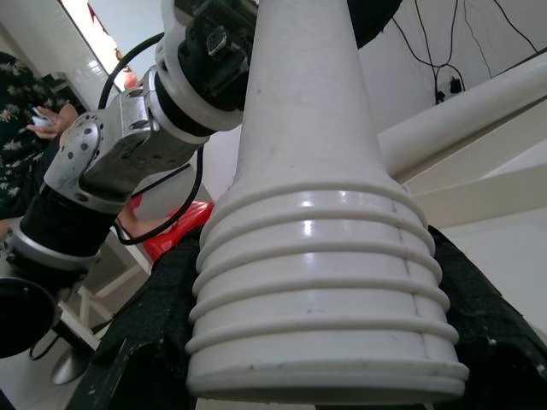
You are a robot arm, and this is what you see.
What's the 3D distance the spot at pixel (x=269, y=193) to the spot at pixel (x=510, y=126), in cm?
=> 30.3 centimetres
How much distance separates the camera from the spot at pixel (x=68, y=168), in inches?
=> 9.2 inches
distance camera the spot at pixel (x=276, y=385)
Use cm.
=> 5.2 centimetres
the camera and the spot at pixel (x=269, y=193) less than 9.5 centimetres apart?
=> yes
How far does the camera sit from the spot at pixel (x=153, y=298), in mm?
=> 66 millimetres
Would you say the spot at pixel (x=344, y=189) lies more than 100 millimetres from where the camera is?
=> no
